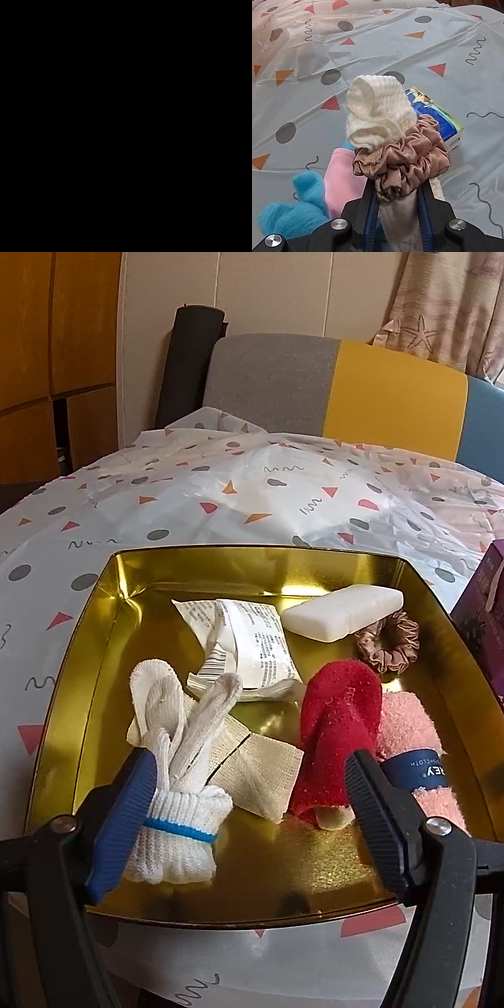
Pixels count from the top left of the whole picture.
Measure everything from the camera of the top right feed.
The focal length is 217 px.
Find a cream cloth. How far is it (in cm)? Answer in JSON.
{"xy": [379, 107], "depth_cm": 10.4}
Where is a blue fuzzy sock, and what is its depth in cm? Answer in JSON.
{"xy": [296, 204], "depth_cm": 13.5}
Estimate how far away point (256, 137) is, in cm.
25.3
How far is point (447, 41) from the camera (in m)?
0.314
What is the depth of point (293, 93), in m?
0.291
